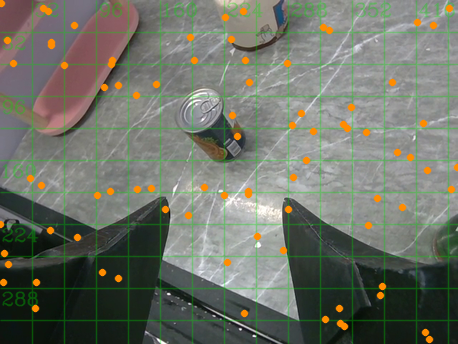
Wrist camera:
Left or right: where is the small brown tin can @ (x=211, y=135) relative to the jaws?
left
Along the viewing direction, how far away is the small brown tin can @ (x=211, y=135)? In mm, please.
394 millimeters
